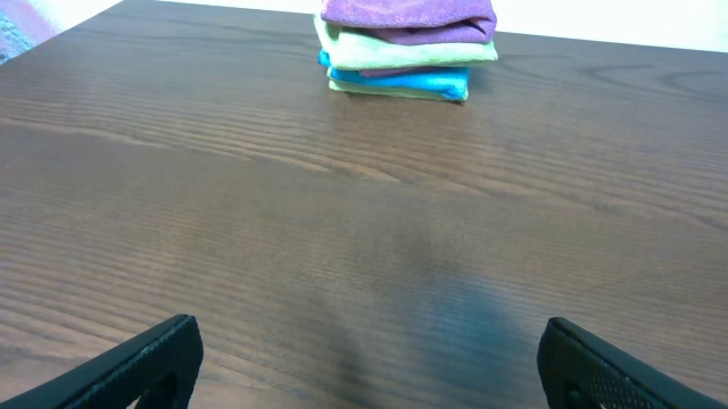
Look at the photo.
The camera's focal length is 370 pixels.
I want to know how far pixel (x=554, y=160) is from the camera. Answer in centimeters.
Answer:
About 34.0 centimeters.
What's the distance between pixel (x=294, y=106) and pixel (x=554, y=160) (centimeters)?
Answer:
About 26.7 centimeters.
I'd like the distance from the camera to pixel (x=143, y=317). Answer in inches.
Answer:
About 9.1 inches.
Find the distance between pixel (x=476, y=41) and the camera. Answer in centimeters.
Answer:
About 34.7 centimeters.
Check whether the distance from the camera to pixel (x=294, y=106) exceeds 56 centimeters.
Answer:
No.
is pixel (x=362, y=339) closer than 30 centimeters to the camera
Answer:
Yes.
